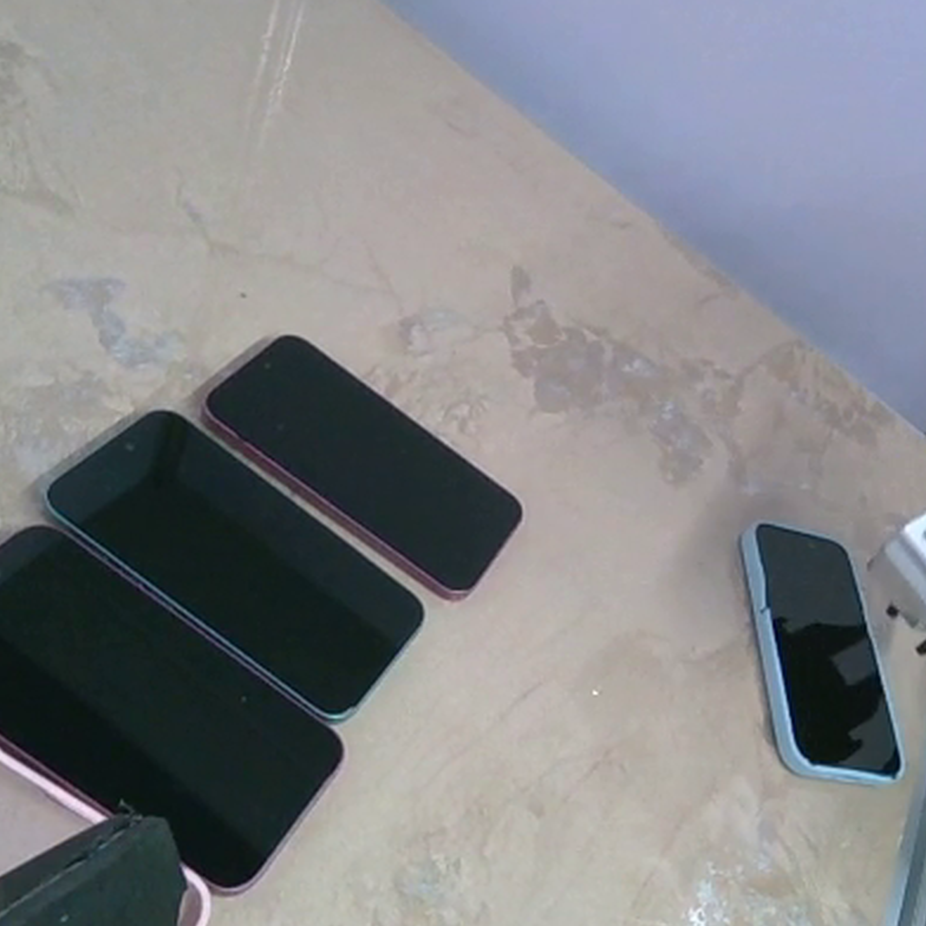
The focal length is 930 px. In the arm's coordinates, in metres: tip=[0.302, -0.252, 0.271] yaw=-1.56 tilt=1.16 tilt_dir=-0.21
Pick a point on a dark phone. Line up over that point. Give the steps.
Dark phone: pixel (72, 664)
Spot straight below the gripper: below the image
Offset right in the image ≈ -0.084 m
Offset up in the image ≈ 0.131 m
Image right, in the arm's axes = (cos(yaw), sin(yaw)) = (cos(-1.56), sin(-1.56)) = (0.011, -1.000)
Image up, in the arm's axes = (-sin(yaw), cos(yaw)) = (1.000, 0.011)
Move = offset right × image right + offset up × image up = -0.084 × (0.011, -1.000) + 0.131 × (1.000, 0.011) = (0.130, 0.085) m
Target = tip + move = (0.302, -0.252) + (0.130, 0.085) = (0.432, -0.167) m
Distance to move = √(0.130² + 0.085²) = 0.155 m
Lined up before the move (within 0.02 m)? 0.155 ≥ 0.02, so no
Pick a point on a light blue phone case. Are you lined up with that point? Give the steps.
Light blue phone case: pixel (790, 757)
Spot straight below the gripper: below the image
Offset right in the image ≈ 0.233 m
Offset up in the image ≈ 0.162 m
Image right, in the arm's axes = (cos(yaw), sin(yaw)) = (cos(-1.56), sin(-1.56)) = (0.011, -1.000)
Image up, in the arm's axes = (-sin(yaw), cos(yaw)) = (1.000, 0.011)
Move = offset right × image right + offset up × image up = 0.233 × (0.011, -1.000) + 0.162 × (1.000, 0.011) = (0.165, -0.231) m
Target = tip + move = (0.302, -0.252) + (0.165, -0.231) = (0.467, -0.483) m
Distance to move = √(0.165² + (-0.231)²) = 0.284 m
Lined up (within 0.02 m)? 0.284 ≥ 0.02, so no
